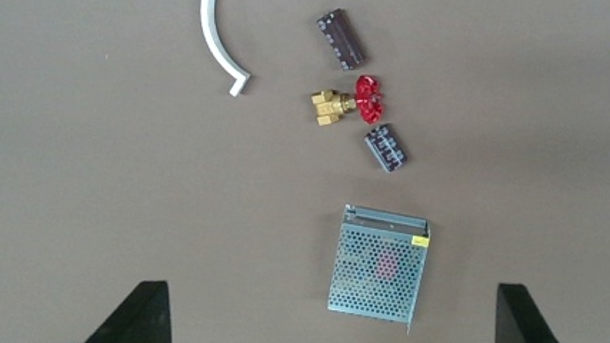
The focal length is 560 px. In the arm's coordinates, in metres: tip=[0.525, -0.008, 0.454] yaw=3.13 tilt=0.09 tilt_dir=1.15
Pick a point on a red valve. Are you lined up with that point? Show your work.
Red valve: pixel (367, 97)
Where the gripper would land: (372, 95)
Gap right in the picture ≈ -0.004 m
Gap up in the picture ≈ -0.002 m
Picture right, in the arm's axes = (cos(yaw), sin(yaw)) = (cos(3.13), sin(3.13)) = (-1.000, 0.012)
Picture up, in the arm's axes = (-sin(yaw), cos(yaw)) = (-0.012, -1.000)
Move = gap right × picture right + gap up × picture up = -0.004 × (-1.000, 0.012) + (-0.002) × (-0.012, -1.000) = (0.004, 0.002) m
Goal = tip + move = (0.525, -0.008) + (0.004, 0.002) = (0.529, -0.006) m
Distance to move = √(0.004² + 0.002²) = 0.004 m
Lined up (within 0.02 m)? 0.004 < 0.02, so yes
